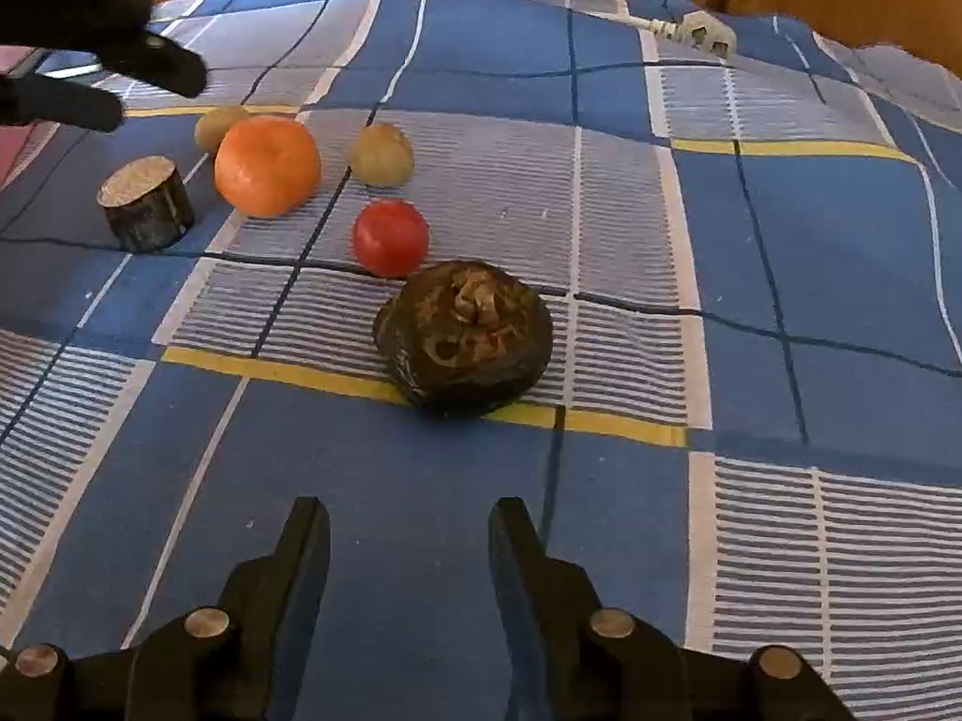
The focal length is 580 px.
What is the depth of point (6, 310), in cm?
19.7
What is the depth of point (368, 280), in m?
0.19
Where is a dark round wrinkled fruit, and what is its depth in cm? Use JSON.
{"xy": [464, 337], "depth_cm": 14.5}
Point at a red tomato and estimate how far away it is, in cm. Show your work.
Location: (391, 235)
Edge pixels: (363, 266), (417, 211)
Size in pixels = sqrt((417 - 363)^2 + (266 - 211)^2) = 77 px
True size ≈ 2.5 cm
Depth = focal length * true size / size in pixels = 580 * 2.5 / 77 = 18.8 cm
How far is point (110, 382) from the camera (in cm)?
17.1
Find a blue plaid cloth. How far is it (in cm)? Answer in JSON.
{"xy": [849, 405], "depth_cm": 14.5}
